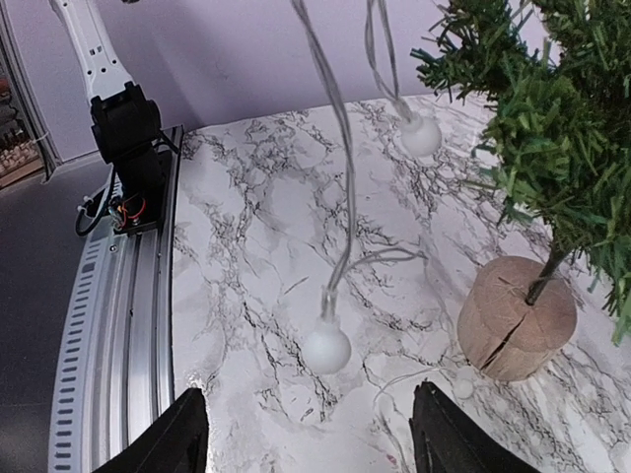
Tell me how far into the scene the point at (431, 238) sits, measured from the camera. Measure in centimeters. 34.7
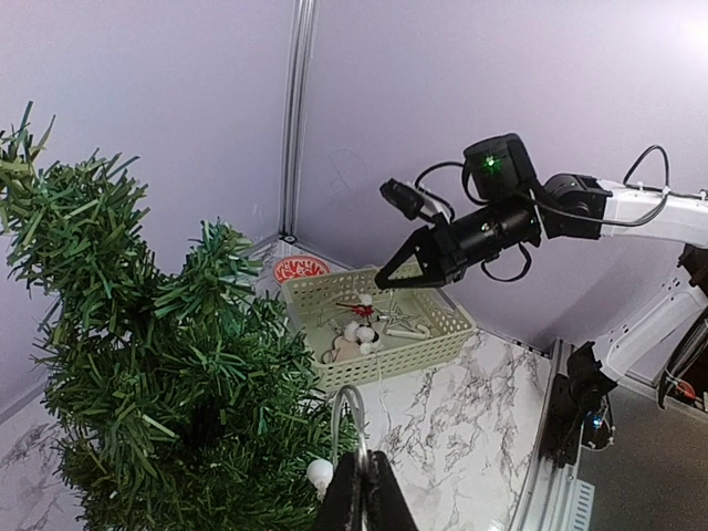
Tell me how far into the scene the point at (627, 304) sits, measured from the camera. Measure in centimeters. 63.0
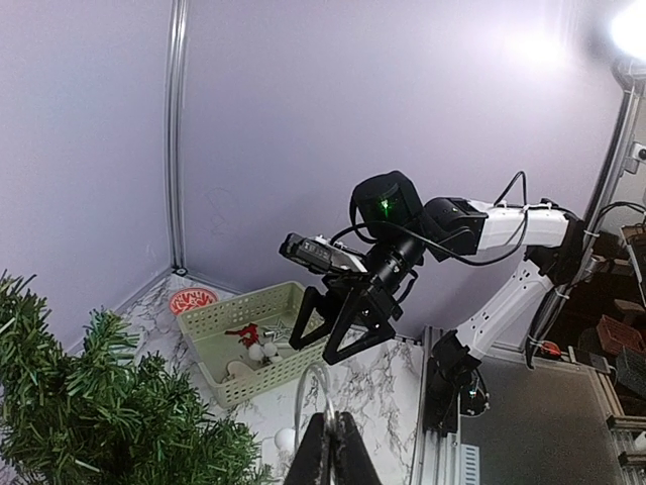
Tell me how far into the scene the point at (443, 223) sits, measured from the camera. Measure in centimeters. 39.8
